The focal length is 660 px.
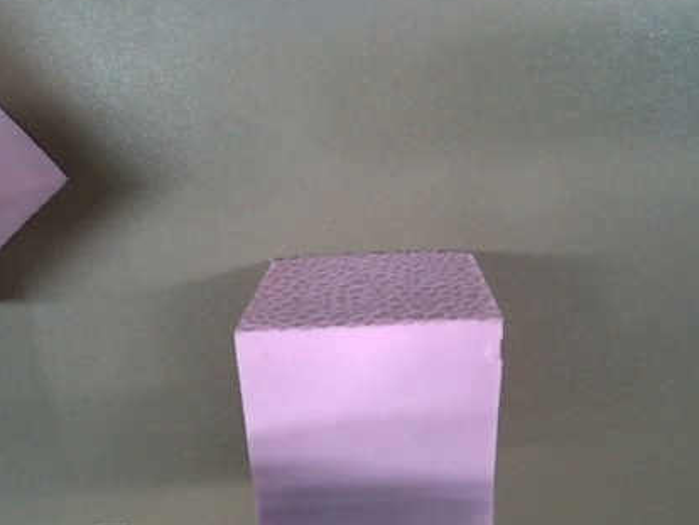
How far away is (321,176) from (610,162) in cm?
8.4

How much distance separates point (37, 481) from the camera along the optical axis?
0.747 ft

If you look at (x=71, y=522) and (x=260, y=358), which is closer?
(x=260, y=358)

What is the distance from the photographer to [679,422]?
0.685 ft

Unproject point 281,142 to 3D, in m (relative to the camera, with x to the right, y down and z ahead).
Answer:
(-0.020, -0.034, 0.193)

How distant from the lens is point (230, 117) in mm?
192

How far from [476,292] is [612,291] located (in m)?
0.063

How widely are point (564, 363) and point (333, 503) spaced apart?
93 mm

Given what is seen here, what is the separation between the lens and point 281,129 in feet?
0.629

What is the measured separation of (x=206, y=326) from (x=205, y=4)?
94 millimetres

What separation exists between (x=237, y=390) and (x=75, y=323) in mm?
56

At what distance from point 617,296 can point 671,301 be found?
17mm

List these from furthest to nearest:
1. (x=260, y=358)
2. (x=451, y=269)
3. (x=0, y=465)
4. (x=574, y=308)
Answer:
(x=0, y=465) → (x=574, y=308) → (x=451, y=269) → (x=260, y=358)

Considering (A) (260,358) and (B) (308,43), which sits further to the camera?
(B) (308,43)

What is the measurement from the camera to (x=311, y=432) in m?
0.150

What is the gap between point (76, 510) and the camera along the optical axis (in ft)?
0.754

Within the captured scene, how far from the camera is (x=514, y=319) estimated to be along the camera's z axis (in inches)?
7.99

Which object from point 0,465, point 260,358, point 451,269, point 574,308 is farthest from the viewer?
point 0,465

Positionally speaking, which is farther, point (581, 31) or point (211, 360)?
point (211, 360)

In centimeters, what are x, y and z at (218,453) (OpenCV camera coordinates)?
(-4.5, 6.5, 22.1)

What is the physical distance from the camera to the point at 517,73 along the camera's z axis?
7.27 inches

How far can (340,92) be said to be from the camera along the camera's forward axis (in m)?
0.188

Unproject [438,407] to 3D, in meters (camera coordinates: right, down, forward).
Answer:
(0.020, 0.033, 0.147)
